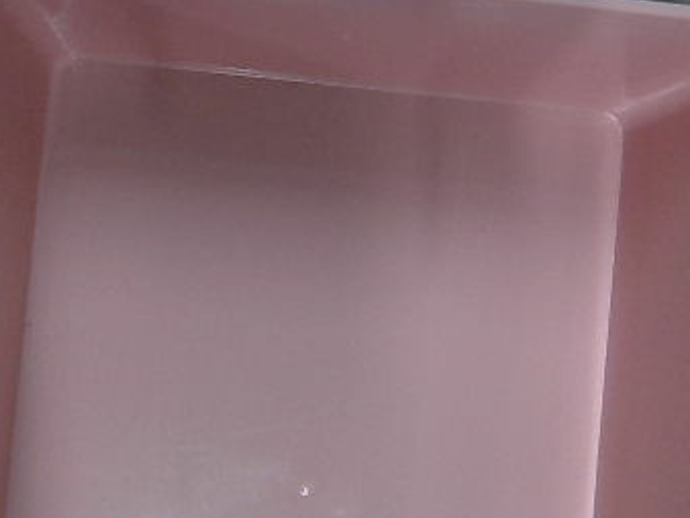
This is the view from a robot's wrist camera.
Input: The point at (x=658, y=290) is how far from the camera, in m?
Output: roughly 0.348 meters
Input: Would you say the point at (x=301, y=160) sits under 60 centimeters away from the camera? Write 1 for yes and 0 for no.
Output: 1
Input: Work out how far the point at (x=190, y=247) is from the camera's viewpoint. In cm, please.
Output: roughly 35.2 centimeters
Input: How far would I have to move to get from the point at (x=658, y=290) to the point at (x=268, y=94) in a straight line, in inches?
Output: roughly 6.3 inches
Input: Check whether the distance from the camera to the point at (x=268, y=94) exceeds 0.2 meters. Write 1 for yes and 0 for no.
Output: 1
